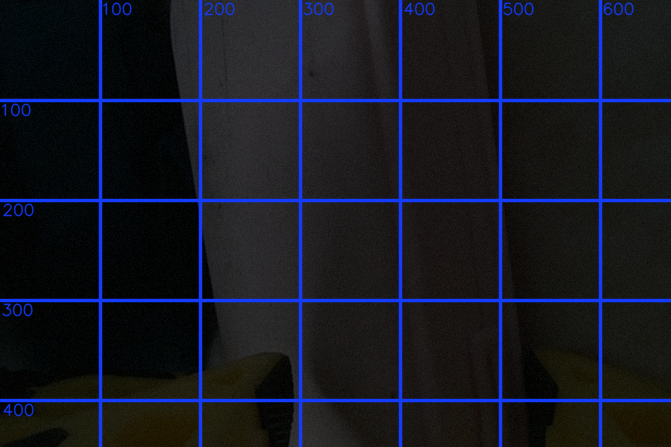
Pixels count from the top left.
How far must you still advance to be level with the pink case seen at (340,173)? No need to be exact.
1 cm
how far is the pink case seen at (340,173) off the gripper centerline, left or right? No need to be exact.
Left by 1 cm
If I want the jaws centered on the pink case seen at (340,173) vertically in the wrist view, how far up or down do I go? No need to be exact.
Up by 4 cm
